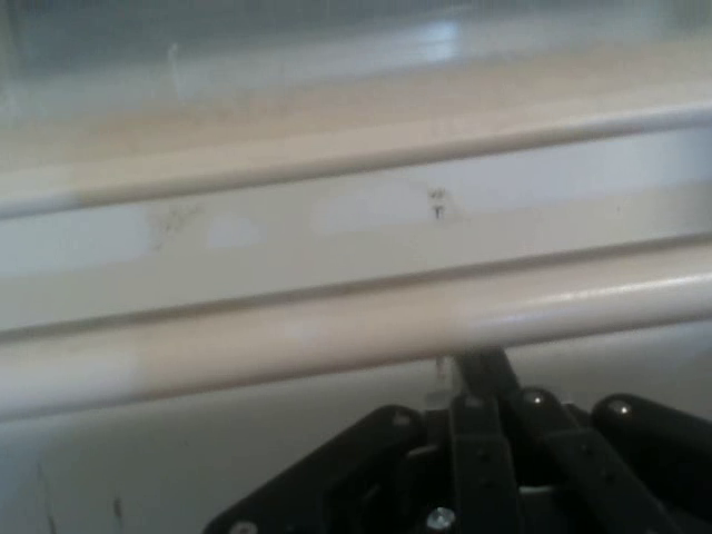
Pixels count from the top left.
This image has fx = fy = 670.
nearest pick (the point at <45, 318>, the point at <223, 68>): the point at <45, 318>
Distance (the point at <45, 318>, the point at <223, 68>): 15cm
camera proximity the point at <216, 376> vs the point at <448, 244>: the point at <216, 376>
